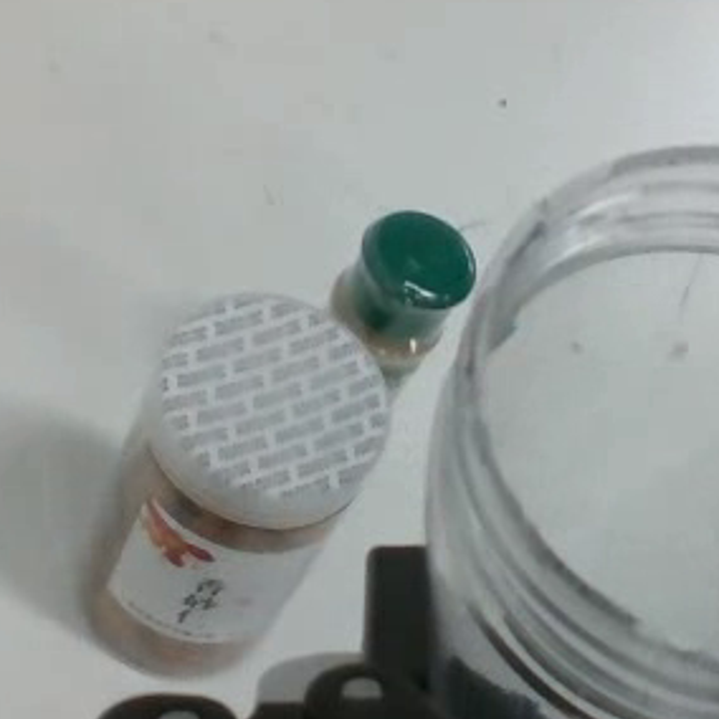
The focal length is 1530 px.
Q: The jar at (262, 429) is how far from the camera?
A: roughly 15 in
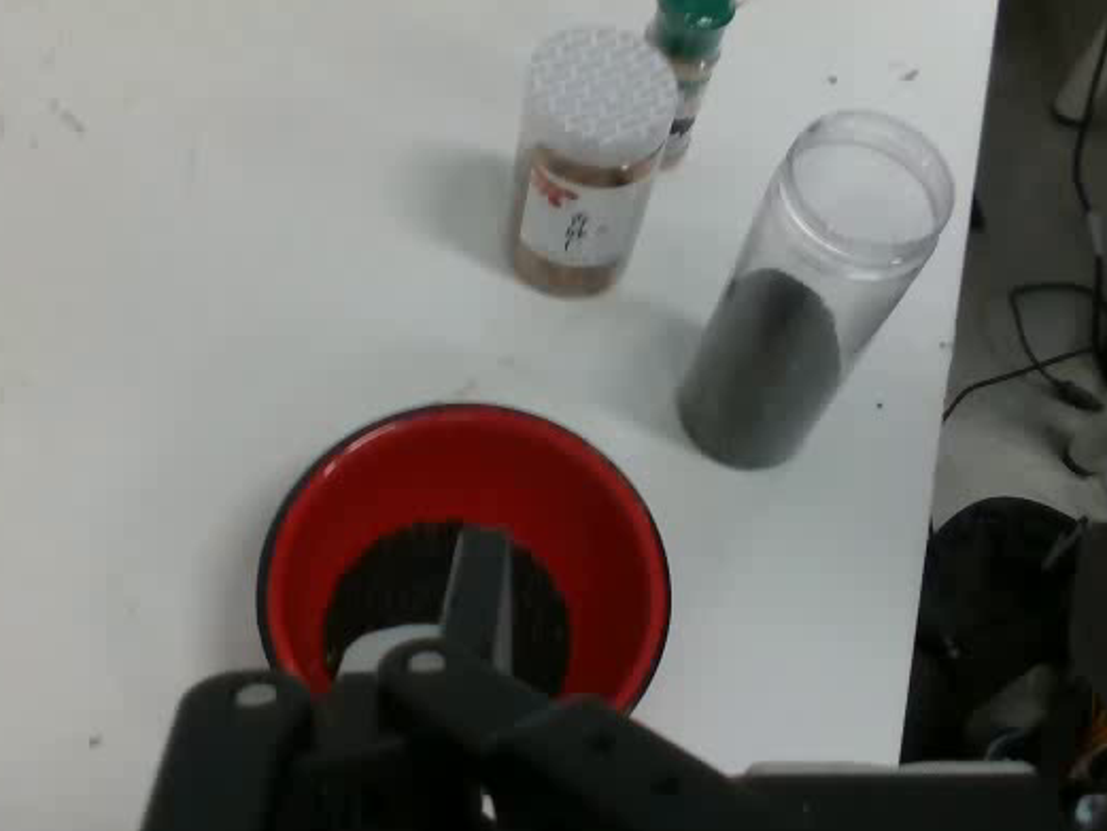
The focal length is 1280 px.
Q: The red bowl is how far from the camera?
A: roughly 21 in
